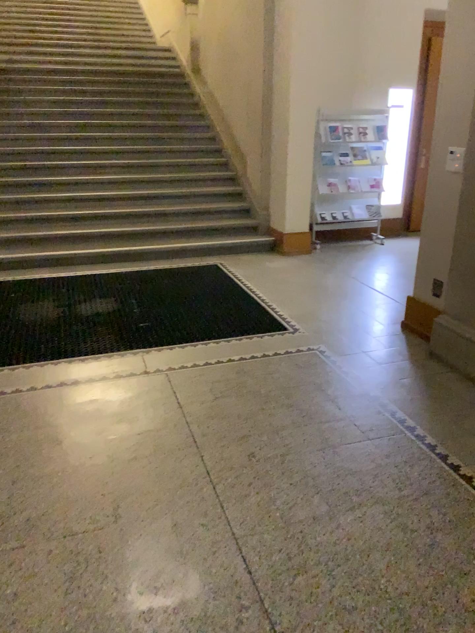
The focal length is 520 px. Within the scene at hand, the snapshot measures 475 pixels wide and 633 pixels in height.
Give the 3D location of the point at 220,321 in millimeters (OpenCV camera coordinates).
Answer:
(-124, 90, 3973)

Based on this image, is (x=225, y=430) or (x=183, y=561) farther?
(x=225, y=430)

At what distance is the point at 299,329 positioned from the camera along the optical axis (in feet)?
12.6

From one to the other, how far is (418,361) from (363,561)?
1.76m

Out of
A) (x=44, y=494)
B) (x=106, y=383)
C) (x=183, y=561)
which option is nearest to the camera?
(x=183, y=561)

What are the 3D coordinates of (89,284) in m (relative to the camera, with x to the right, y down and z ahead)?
(-1.37, -0.23, 4.85)

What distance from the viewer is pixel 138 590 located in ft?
5.58

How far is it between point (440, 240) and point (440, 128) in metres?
0.69

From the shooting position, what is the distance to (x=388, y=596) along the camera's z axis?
1679 mm

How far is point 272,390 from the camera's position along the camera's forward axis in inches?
116

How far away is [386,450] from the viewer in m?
2.43

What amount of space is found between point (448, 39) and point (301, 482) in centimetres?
274

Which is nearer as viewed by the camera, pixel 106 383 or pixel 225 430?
pixel 225 430

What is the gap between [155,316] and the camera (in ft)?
13.3

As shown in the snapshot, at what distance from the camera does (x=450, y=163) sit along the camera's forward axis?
319cm

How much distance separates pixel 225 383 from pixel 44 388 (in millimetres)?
1036

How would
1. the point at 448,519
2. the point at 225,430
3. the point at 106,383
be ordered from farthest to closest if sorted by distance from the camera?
the point at 106,383
the point at 225,430
the point at 448,519

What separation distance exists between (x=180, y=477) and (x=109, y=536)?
0.41 meters

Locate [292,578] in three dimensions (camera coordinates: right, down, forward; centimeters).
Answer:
(18, 90, 174)

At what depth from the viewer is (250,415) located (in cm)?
271

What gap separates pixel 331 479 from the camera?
87.8 inches

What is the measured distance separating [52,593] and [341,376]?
196 cm

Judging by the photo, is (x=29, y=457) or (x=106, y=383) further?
(x=106, y=383)
